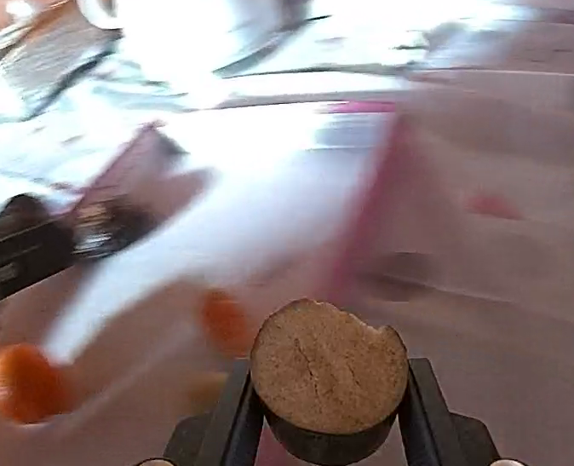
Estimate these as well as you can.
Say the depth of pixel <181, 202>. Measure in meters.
approximately 0.327 meters
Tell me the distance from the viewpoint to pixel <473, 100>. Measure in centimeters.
approximately 31.0 centimeters
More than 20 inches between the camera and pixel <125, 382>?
no
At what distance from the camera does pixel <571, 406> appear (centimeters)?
approximately 16.6 centimeters
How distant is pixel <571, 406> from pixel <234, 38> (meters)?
approximately 0.404 meters
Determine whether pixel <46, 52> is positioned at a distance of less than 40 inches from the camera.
yes
